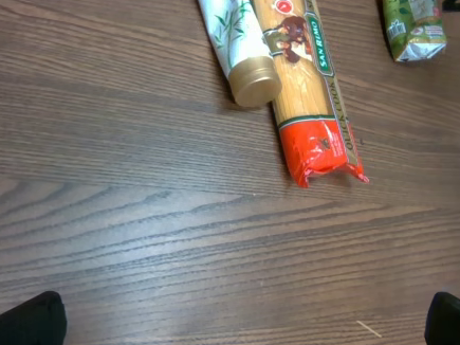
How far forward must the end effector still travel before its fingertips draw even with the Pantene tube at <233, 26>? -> In the pointing direction, the distance still to close between the jaws and the Pantene tube at <233, 26> is 0.30 m.
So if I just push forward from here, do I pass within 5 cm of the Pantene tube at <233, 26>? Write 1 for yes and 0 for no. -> 0
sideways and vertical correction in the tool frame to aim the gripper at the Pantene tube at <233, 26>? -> To center the Pantene tube at <233, 26> on the tool axis, the gripper moves 0.01 m to the left and 0.07 m up.
